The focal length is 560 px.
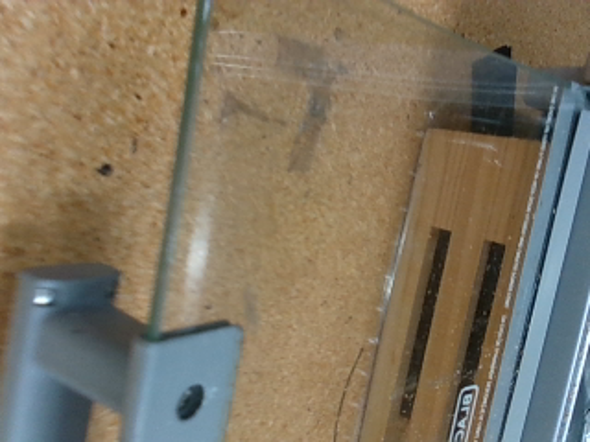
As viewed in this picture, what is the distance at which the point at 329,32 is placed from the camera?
19.9 centimetres

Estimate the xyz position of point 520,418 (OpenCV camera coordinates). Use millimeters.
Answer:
(85, 78, 222)

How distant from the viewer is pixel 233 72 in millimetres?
175

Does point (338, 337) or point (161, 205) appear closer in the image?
point (161, 205)

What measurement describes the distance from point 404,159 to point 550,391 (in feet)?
0.366

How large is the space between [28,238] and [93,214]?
1.7 cm

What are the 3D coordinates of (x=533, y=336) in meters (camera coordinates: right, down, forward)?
(0.088, 0.045, 0.216)

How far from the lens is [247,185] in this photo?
0.621ft

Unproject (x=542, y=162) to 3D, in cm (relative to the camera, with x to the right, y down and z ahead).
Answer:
(8.7, -2.0, 20.8)

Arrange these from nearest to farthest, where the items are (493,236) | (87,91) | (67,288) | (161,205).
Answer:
1. (67,288)
2. (87,91)
3. (161,205)
4. (493,236)

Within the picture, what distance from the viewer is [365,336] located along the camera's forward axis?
260mm

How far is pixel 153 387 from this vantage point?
0.099 m

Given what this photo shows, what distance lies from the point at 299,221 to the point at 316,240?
13 mm

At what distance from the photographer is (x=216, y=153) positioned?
17.7cm

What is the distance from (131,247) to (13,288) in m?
0.033

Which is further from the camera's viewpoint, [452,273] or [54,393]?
[452,273]

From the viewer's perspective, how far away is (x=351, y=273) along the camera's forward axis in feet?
0.793

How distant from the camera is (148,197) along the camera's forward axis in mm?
164

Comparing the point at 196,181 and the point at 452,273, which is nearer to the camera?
the point at 196,181

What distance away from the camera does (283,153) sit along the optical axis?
198 millimetres

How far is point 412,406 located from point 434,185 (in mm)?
100

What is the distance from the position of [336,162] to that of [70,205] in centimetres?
10.4

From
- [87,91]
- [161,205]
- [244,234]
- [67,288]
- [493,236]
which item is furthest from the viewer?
[493,236]
